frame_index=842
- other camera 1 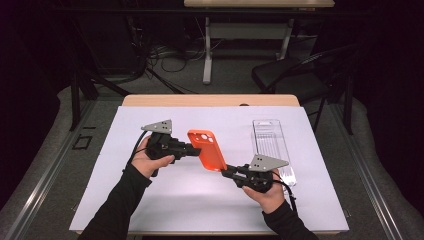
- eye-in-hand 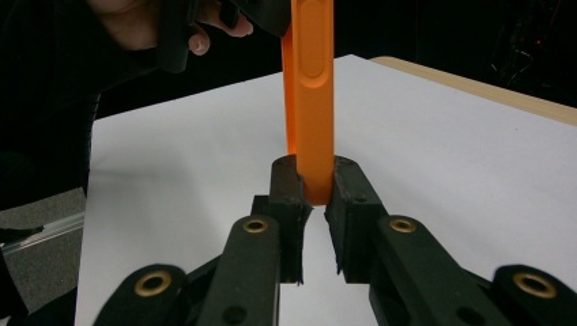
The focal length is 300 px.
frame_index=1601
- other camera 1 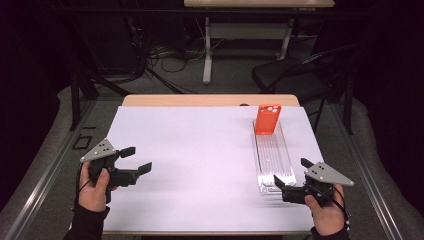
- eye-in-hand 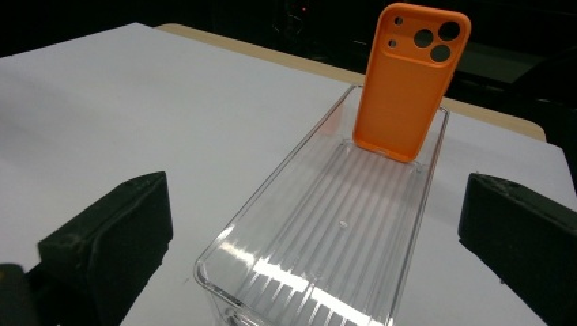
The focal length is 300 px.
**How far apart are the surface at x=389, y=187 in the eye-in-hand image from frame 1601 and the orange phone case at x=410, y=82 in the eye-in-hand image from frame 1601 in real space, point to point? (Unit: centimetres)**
10.6

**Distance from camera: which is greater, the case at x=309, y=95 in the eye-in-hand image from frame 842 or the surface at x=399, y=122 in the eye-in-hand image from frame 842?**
surface at x=399, y=122 in the eye-in-hand image from frame 842

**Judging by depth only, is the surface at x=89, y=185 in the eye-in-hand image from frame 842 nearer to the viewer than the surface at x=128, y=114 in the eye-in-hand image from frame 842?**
yes

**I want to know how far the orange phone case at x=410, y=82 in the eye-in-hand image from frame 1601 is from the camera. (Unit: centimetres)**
28.3

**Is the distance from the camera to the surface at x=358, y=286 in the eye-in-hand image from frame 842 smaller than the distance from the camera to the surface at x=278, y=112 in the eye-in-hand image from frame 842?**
yes

